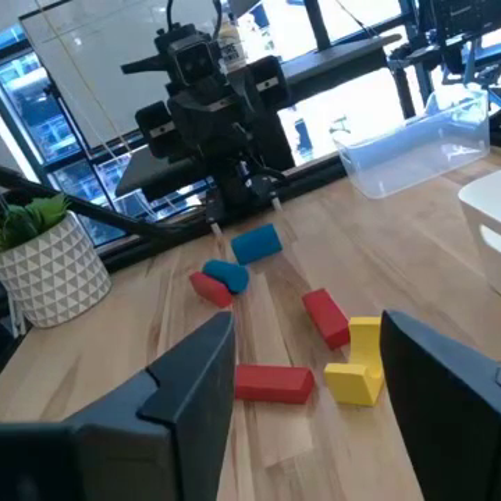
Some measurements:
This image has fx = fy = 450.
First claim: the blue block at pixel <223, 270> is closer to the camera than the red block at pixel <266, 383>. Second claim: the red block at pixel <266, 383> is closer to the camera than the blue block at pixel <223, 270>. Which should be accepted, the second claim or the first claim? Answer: The second claim.
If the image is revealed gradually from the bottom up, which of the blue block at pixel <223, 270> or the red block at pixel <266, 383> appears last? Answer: The blue block.
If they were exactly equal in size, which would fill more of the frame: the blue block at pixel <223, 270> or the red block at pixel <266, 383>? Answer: The red block.
